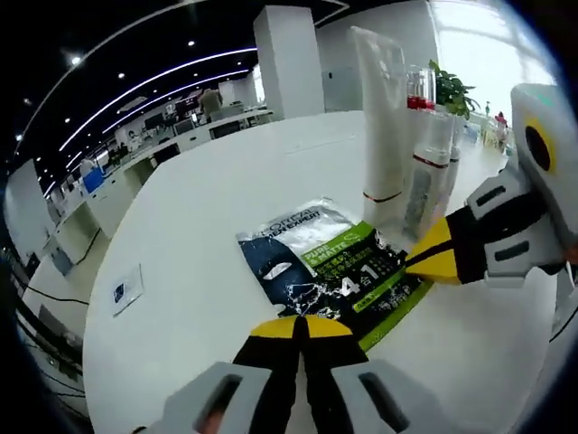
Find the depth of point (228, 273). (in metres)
It's 0.163 metres away.
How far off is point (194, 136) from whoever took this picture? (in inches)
About 66.2 inches.
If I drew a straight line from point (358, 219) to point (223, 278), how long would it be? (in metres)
Straight line: 0.145 metres.
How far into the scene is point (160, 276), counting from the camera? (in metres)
I'd estimate 0.168 metres.
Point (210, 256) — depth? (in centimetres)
It's about 18.3 centimetres away.
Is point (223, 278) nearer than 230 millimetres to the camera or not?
yep
